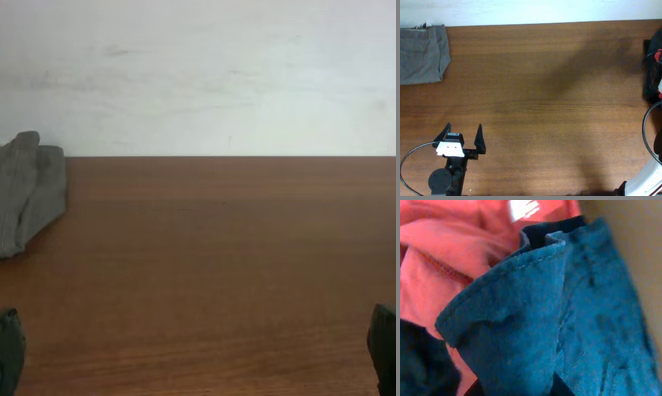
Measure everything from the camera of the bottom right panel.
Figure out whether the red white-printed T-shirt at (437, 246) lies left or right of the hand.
left
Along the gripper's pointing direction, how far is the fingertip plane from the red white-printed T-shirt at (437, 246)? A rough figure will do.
5cm
